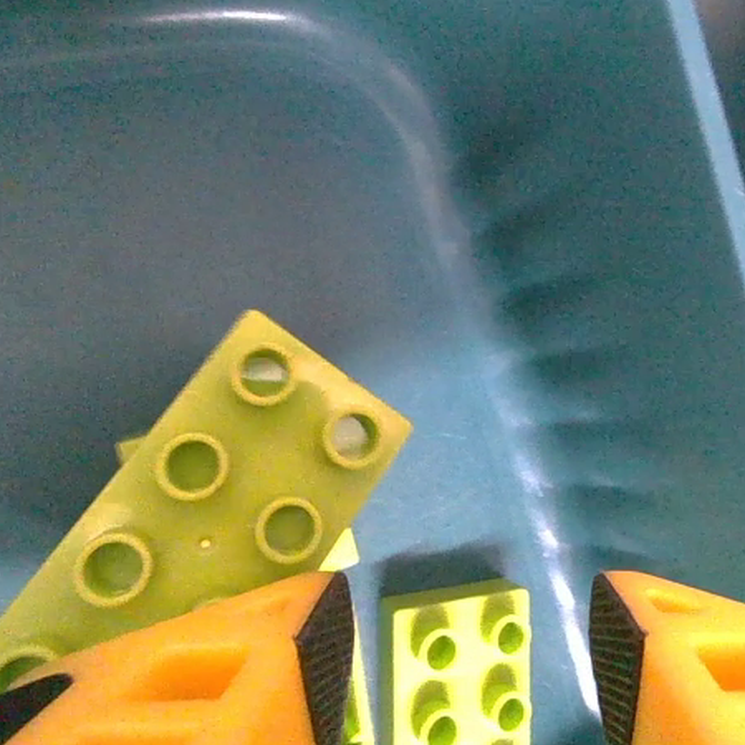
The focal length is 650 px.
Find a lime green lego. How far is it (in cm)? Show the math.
Position in the image: (456, 644)
Opposite edges: (383, 672), (529, 670)
Span in the image = √((529 - 383)² + (672 - 670)²) = 146 px
Physical span ≈ 3.2 cm
Depth = focal length × physical span / span in the image = 650 × 3.2 / 146 = 14.2 cm
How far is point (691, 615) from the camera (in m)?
0.074
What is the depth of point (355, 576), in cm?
13.2
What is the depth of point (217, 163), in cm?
12.2
